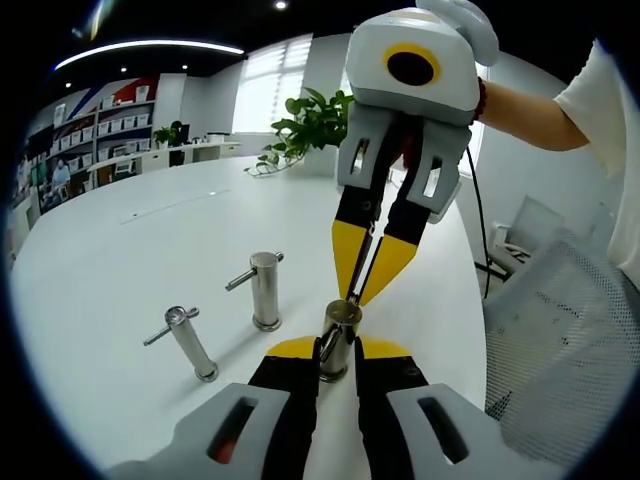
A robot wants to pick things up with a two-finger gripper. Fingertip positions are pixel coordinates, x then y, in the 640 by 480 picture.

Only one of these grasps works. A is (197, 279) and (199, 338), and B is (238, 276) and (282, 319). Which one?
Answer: B

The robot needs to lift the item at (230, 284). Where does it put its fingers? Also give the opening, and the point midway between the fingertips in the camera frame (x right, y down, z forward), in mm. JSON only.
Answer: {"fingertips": [[239, 288], [286, 305]], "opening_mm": 40, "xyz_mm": [-53, 39, 144]}

